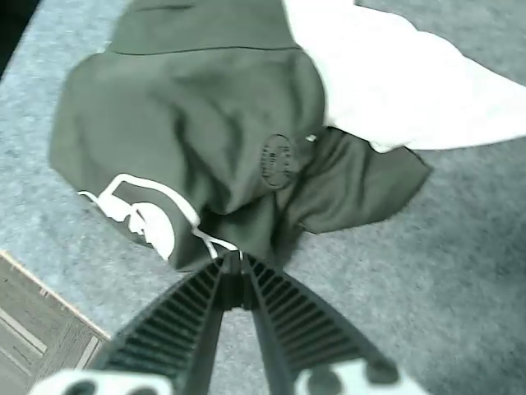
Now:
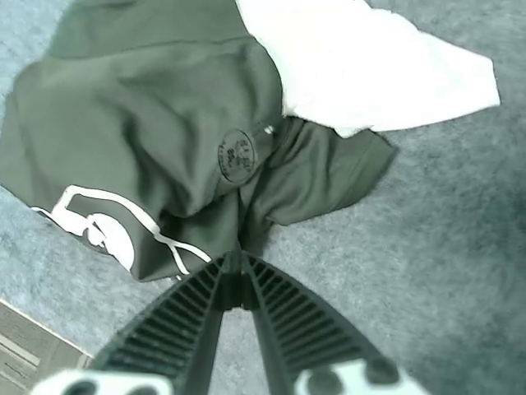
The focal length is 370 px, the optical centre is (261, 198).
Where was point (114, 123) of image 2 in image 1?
[167, 119]
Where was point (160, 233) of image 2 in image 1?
[198, 227]
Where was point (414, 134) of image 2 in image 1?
[450, 155]
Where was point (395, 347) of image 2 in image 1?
[415, 365]
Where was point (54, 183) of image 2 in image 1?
[105, 170]
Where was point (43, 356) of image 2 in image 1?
[51, 343]
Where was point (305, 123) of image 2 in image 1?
[344, 134]
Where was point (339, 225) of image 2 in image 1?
[368, 238]
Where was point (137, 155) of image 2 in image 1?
[185, 151]
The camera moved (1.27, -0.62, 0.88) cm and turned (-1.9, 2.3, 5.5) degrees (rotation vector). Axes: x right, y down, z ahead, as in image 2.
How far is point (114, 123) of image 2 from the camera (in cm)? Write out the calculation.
In image 1: (167, 119)
Lens distortion: small
With the camera's turn undone = (167, 119) rotated by (1.9, -2.3, -5.5) degrees = (142, 115)
Parallax in x = 142 - 114 = 28 px
Pixels from centre = 142 - 261 = -119 px
Depth = (focal length × move right - pixels from centre × move ahead) / parallax = (370 × 1.27 - (-119) × 0.88) / 28 = (469.9 - (-104.72)) / 28 = 574.62 / 28 = 20.5 cm
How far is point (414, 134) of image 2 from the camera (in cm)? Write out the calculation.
In image 1: (450, 155)
Lens distortion: small
With the camera's turn undone = (450, 155) rotated by (1.9, -2.3, -5.5) degrees = (427, 126)
Parallax in x = 427 - 414 = 13 px
Pixels from centre = 427 - 261 = 166 px
Depth = (focal length × move right - pixels from centre × move ahead) / parallax = (370 × 1.27 - 166 × 0.88) / 13 = (469.9 - 146.08) / 13 = 323.82 / 13 = 24.9 cm
